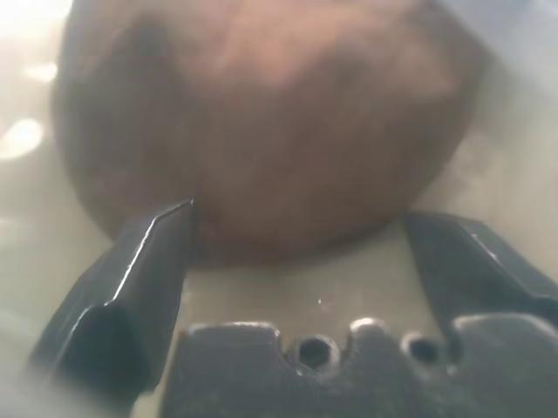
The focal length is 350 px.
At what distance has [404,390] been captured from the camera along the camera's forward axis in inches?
2.17

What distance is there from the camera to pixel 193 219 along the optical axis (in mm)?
98

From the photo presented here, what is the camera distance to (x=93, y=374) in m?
0.072

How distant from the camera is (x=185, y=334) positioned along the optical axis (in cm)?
6.4

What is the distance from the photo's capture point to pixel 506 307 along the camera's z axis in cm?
6.7

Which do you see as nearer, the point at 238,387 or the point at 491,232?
the point at 238,387

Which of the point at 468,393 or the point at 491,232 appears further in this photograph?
the point at 491,232

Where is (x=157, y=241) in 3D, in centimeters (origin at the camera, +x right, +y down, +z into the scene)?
(-2.6, 0.7, 7.6)

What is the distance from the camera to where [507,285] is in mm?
66

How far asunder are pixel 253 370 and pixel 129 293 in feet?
0.094

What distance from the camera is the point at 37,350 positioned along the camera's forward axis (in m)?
0.067

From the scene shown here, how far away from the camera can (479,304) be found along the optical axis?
7.3 cm

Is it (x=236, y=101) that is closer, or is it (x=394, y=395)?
(x=394, y=395)

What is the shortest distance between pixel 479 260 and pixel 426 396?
0.106 ft

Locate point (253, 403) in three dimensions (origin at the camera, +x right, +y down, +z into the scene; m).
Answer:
(-0.003, 0.030, 0.052)

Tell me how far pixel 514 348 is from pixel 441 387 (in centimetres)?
1.7
